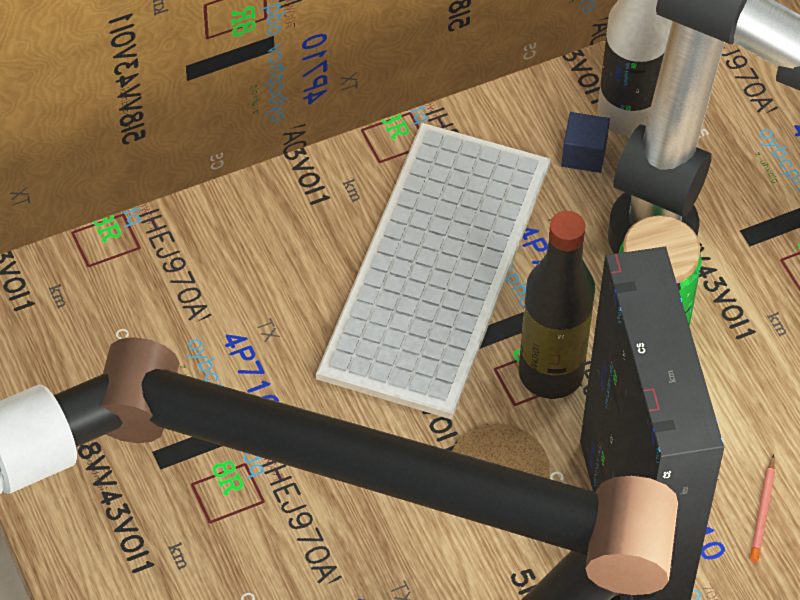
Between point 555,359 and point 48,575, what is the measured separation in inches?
19.01

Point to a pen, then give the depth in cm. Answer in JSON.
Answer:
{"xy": [763, 512], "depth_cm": 246.6}

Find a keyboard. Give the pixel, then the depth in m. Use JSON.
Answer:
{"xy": [434, 271], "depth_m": 2.592}

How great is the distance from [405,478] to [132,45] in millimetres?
833

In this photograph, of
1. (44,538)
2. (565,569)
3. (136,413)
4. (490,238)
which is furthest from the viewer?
(490,238)

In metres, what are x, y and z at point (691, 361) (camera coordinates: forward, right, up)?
(2.209, 0.230, -0.048)

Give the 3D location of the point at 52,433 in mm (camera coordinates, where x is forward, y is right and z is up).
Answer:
(2265, -281, -108)

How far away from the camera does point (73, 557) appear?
2440 mm

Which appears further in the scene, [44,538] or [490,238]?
[490,238]

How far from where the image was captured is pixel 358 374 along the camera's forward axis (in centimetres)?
253.0

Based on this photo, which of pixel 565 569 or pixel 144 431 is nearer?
pixel 565 569

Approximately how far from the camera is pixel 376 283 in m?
2.583

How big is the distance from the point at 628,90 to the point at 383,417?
40.0 cm

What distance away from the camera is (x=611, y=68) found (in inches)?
103.72

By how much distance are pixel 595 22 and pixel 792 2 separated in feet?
1.278

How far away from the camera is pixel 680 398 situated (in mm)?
2190

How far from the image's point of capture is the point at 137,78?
112.99 inches

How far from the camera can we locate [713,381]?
2.550 m

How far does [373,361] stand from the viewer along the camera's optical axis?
8.333 feet
